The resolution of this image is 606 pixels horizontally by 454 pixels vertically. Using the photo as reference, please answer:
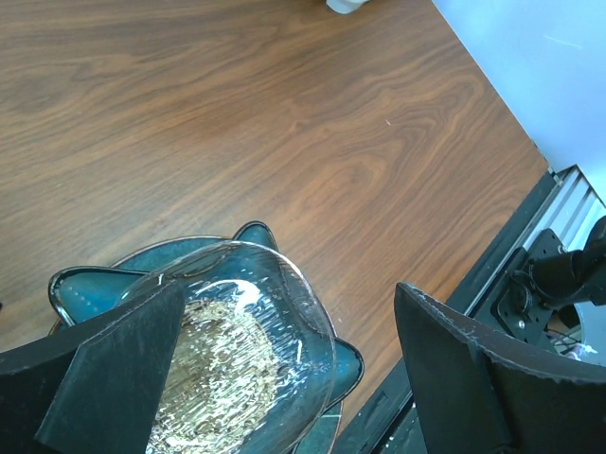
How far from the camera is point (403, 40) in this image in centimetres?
54.3

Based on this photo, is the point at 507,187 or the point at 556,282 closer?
the point at 556,282

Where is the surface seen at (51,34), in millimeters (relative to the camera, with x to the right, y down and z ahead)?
(-217, -165, 307)

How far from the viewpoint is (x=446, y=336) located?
9.5cm

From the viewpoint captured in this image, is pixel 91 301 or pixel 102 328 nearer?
pixel 102 328

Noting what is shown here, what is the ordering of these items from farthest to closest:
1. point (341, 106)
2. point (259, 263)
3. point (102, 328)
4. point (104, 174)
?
1. point (341, 106)
2. point (104, 174)
3. point (259, 263)
4. point (102, 328)

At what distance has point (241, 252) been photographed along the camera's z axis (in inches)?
10.09

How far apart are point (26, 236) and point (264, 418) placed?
209mm

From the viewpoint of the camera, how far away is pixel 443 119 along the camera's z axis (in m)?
0.525

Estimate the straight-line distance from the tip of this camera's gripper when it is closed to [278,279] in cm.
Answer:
12.3

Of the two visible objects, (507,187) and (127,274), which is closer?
(127,274)

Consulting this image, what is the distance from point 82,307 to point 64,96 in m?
0.187

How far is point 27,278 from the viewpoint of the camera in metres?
0.247

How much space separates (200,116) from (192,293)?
7.14 inches

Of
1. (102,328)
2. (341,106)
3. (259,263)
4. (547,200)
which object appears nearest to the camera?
(102,328)

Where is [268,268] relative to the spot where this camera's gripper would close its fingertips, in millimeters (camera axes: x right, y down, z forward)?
(-21, 3, 118)

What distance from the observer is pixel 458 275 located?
438 mm

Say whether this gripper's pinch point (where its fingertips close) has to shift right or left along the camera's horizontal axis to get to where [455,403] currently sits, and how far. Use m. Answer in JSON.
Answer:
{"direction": "right", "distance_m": 0.044}

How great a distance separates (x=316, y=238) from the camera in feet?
1.192

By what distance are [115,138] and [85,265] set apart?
10.9cm

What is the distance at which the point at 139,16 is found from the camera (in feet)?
1.152

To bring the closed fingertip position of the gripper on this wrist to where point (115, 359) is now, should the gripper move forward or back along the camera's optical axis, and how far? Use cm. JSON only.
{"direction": "back", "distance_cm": 5.4}

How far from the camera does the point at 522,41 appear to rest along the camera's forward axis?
59.6 cm

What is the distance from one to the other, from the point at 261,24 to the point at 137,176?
24.3 centimetres

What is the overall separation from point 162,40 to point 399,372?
1.301 feet

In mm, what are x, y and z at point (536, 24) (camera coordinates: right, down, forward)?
(357, -324, 573)

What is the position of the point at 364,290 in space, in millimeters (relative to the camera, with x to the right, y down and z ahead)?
(55, 61, 370)
